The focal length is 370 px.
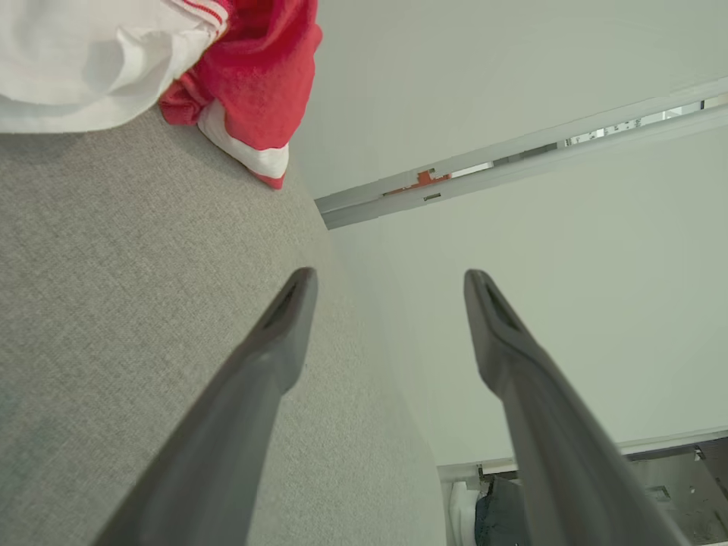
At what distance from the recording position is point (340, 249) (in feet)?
2.70

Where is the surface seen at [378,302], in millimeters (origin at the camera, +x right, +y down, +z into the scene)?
(38, 69, 892)

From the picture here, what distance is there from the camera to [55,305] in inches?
5.92

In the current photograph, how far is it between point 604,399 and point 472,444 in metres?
0.41

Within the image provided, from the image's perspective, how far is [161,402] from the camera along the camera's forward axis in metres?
0.19

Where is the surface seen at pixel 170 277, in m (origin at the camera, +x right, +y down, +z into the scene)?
(-0.106, 0.002, 0.205)

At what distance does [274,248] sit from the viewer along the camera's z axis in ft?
1.02

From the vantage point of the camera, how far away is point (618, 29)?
1.787 ft

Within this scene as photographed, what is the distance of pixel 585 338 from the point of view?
885mm

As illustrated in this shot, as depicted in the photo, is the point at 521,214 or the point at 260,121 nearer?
the point at 260,121

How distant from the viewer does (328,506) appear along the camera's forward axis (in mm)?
306

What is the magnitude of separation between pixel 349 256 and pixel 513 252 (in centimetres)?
35.7

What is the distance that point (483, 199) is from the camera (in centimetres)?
72.4

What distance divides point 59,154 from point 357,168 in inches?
23.28

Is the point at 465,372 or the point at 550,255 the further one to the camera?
the point at 465,372

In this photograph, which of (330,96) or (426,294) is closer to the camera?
(330,96)

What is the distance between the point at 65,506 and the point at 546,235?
2.629 ft
